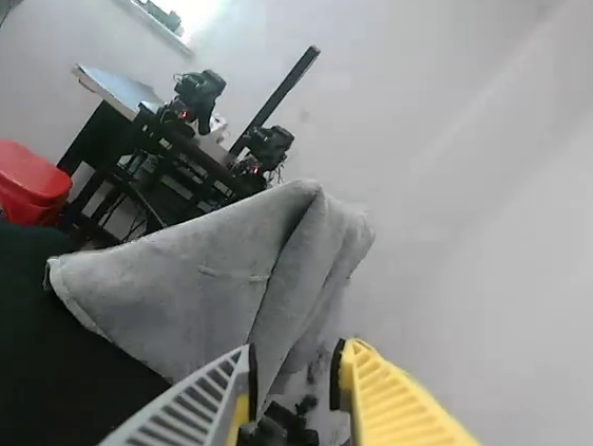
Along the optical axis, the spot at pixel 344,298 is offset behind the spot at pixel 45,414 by 1.33 metres.
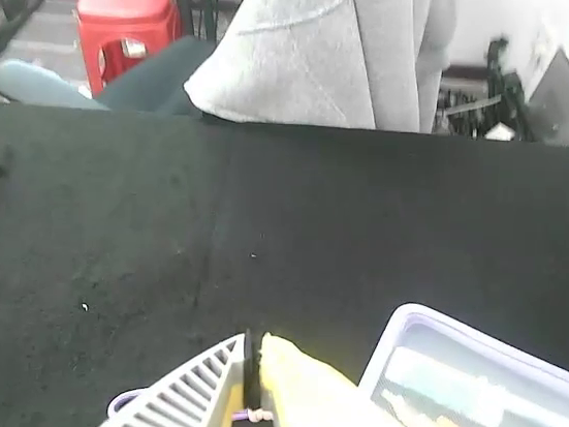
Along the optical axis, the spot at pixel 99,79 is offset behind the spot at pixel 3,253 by 1.01 metres.
